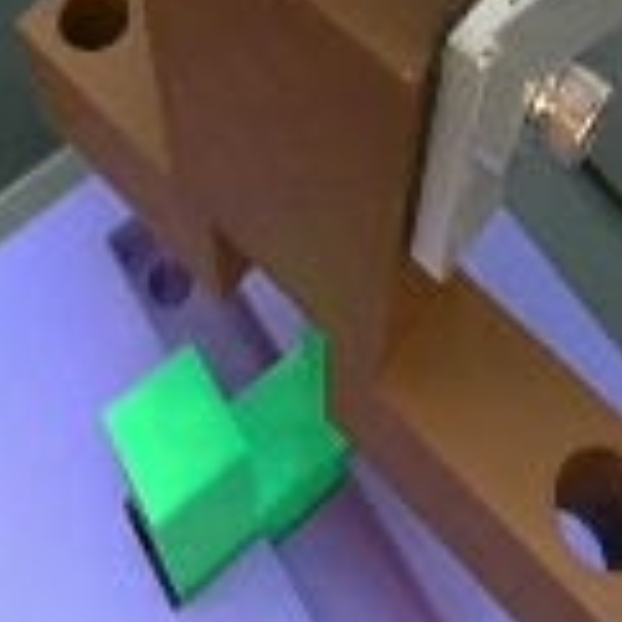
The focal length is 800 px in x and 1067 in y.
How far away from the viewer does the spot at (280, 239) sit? I'd estimate 159 millimeters.
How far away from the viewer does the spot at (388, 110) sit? I'd estimate 111 millimeters.
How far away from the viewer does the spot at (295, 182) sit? I'd estimate 142 millimeters.
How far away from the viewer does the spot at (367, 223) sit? I'd estimate 132 millimeters.
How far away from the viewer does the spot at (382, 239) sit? I'd estimate 131 millimeters.
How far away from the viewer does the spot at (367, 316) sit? I'd estimate 150 millimeters.
